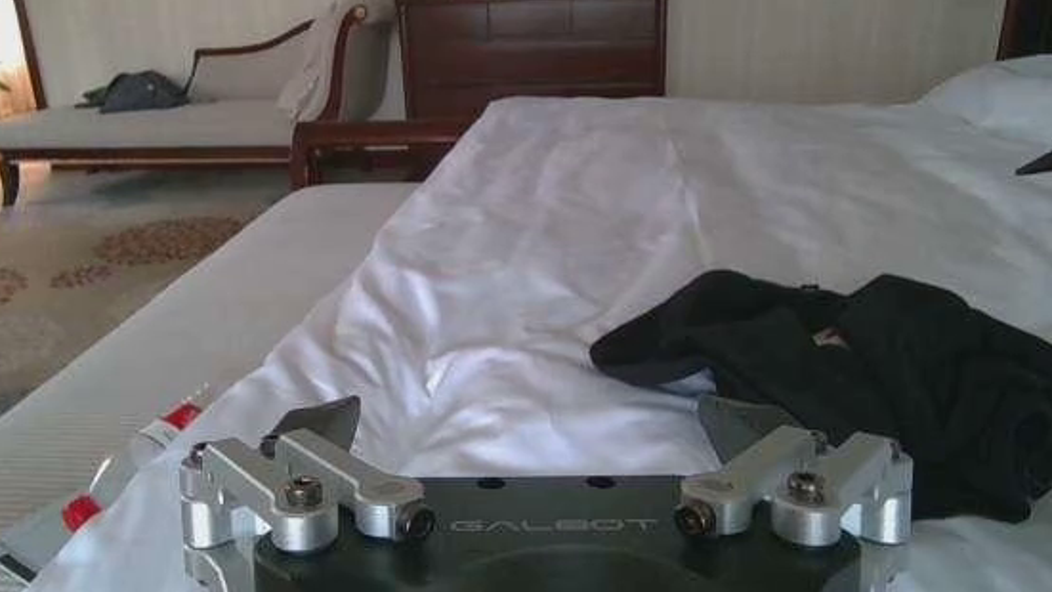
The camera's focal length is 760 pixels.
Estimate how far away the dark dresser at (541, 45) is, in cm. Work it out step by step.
Physical span ~ 112.8 cm
Opposite edges: (403, 56), (666, 37)
Apparent span = sqrt((666 - 403)**2 + (56 - 37)**2) = 264 px
Distance = focal length * physical span / apparent span = 760 * 112.8 / 264 = 324.7 cm
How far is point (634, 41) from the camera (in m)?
3.17
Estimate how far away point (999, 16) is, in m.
3.36
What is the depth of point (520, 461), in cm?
50.4
